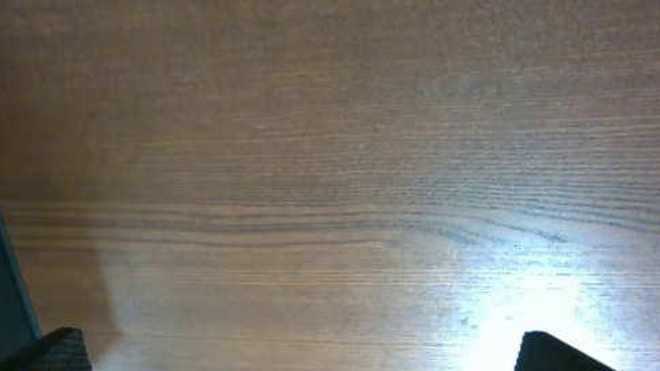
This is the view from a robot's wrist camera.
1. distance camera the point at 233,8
Roughly 23.5 cm.
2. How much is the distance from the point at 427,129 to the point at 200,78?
approx 13.1 cm
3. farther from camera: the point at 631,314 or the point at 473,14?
The point at 631,314, by depth.
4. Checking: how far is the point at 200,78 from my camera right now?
Depth: 24.8 cm.
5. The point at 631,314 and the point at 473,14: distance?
Somewhere around 20.4 cm.
